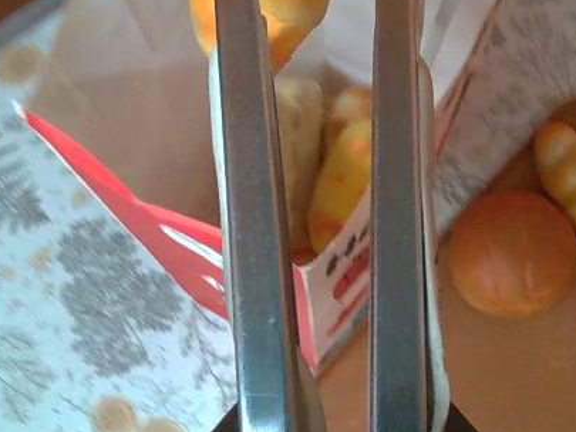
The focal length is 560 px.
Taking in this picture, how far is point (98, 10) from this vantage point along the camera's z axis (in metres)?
0.212

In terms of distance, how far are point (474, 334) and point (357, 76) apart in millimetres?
210

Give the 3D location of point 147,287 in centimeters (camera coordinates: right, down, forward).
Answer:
(-10.8, 5.6, 43.4)

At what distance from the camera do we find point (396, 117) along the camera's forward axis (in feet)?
0.275

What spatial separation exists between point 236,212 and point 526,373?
14.44 inches

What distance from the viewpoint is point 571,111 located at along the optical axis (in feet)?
1.503

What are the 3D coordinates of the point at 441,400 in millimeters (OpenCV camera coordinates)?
(21, 25, 72)

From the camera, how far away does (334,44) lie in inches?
16.07

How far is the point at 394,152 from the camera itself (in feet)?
0.268

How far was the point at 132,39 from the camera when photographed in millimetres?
233

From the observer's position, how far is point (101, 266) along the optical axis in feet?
1.454

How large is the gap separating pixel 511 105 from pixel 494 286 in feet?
0.599

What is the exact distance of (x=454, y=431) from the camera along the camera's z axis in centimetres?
7.1

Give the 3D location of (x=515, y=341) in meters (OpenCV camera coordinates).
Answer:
(0.165, 0.091, 0.388)

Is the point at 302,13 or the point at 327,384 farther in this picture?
the point at 327,384

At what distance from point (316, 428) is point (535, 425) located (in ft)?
1.155

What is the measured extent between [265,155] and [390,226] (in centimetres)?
2.1

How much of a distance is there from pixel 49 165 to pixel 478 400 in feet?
1.283

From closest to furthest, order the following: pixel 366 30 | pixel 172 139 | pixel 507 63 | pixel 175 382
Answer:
pixel 172 139
pixel 366 30
pixel 175 382
pixel 507 63

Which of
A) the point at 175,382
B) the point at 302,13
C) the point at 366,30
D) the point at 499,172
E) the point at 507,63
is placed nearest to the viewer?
the point at 302,13

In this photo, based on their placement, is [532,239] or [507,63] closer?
[532,239]

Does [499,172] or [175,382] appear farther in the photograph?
[499,172]

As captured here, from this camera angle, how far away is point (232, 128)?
0.082 meters
